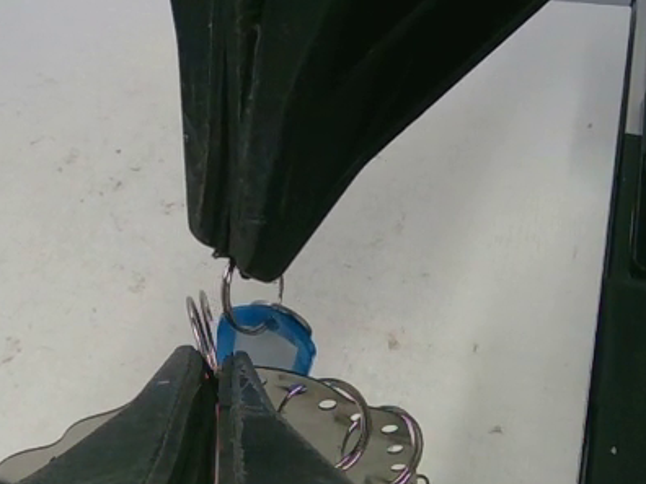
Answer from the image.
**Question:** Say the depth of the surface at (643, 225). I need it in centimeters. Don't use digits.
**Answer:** forty-four centimetres

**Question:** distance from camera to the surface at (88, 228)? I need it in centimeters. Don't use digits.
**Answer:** forty-six centimetres

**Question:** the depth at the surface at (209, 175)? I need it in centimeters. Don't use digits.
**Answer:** twelve centimetres

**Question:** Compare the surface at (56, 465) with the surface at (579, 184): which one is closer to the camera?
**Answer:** the surface at (56, 465)

